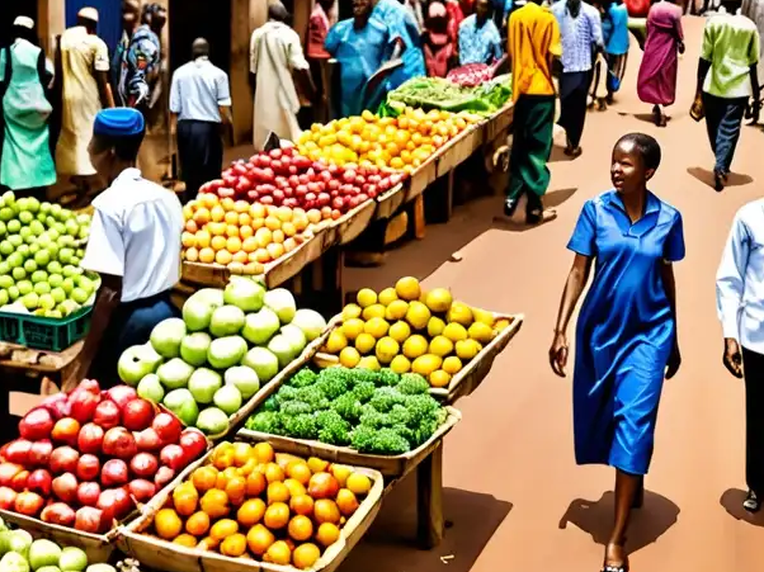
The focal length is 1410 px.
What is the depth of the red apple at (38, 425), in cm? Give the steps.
Edges: (19, 422), (54, 422)
Real size ≈ 14.3 cm
Size in pixels = 54 - 19 = 35 px
Distance from the camera = focal length · real size / size in pixels = 1410 · 14.3 / 35 = 576.1 cm
